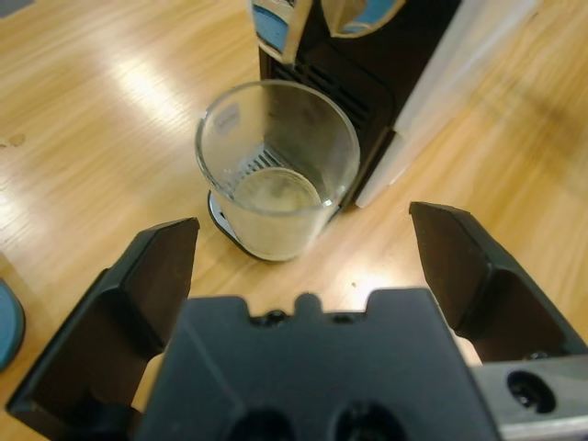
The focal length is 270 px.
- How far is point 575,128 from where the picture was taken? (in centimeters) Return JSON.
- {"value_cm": 31.3}
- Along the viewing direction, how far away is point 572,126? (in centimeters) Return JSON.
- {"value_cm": 31.3}
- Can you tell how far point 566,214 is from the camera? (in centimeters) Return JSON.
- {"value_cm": 26.5}
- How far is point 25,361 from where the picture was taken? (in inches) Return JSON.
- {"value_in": 6.7}
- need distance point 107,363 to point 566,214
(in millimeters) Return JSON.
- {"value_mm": 373}
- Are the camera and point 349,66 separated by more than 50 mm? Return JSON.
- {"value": true}
